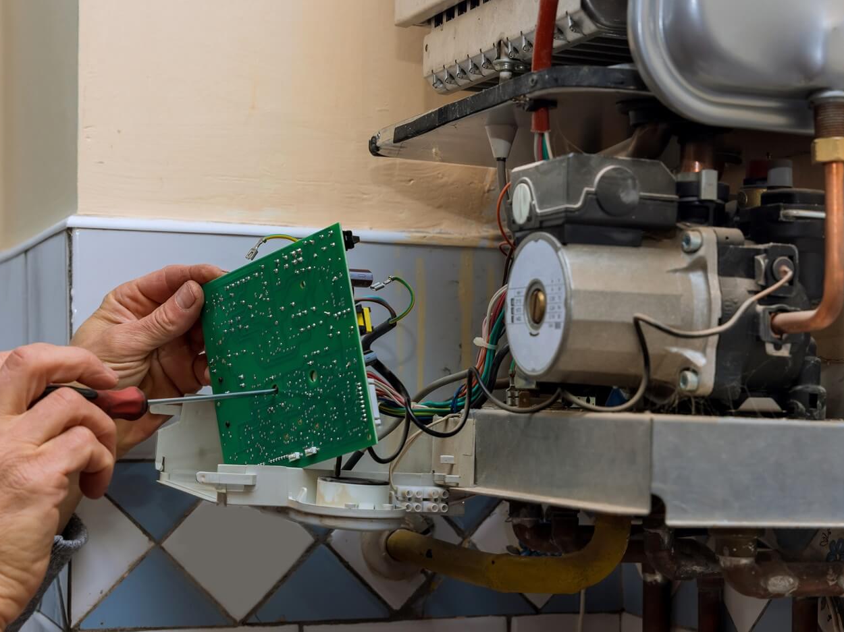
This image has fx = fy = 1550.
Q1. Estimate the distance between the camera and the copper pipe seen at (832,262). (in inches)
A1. 37.1 in

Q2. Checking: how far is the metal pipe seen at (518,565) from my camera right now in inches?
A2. 44.3 in

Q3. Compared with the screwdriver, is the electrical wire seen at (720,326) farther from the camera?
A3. No

